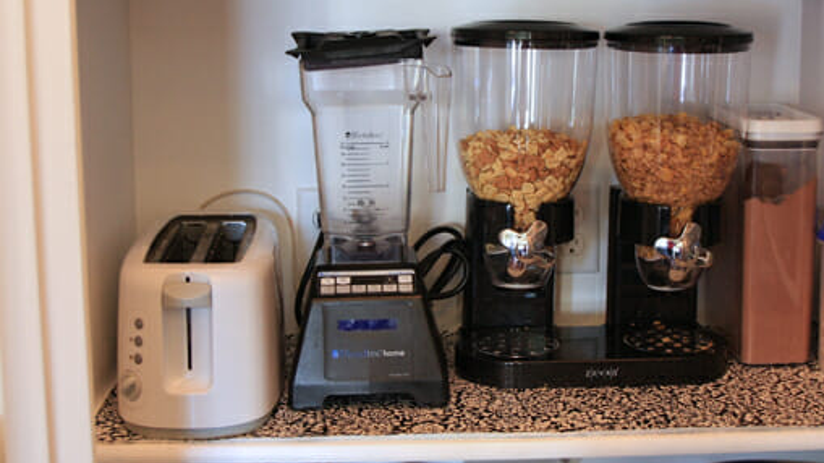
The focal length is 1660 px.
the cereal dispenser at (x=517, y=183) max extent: 39cm
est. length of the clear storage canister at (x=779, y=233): 28cm
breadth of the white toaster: 16cm
